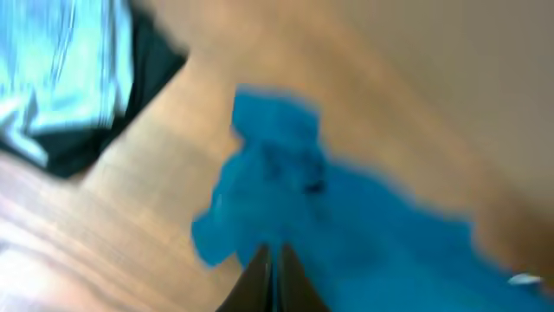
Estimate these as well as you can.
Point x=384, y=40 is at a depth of 54.9 cm.
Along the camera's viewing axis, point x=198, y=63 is 46.6 cm out.
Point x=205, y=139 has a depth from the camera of 45.3 cm.
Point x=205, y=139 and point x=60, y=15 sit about 23.7 cm from each other.
